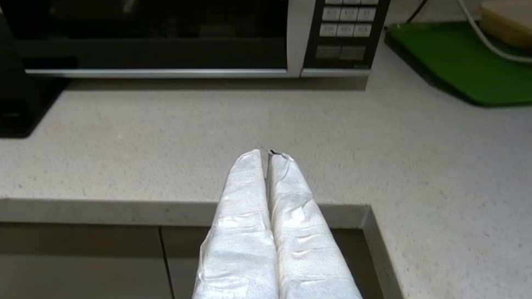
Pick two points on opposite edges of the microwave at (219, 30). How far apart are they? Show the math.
Real span ≈ 47.4 cm
Edges: (11, 30), (381, 30)
Span in the image = 381 - 11 = 370 px
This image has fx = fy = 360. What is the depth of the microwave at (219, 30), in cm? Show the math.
Distance = focal length × real span / span in the image = 360 × 47.4 / 370 = 46.1 cm
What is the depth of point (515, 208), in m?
0.350
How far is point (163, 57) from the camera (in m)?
0.476
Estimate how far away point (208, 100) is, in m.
0.491
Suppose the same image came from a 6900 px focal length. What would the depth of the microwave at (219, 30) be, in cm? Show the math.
Distance = focal length × real span / span in the image = 6900 × 47.4 / 370 = 883.9 cm
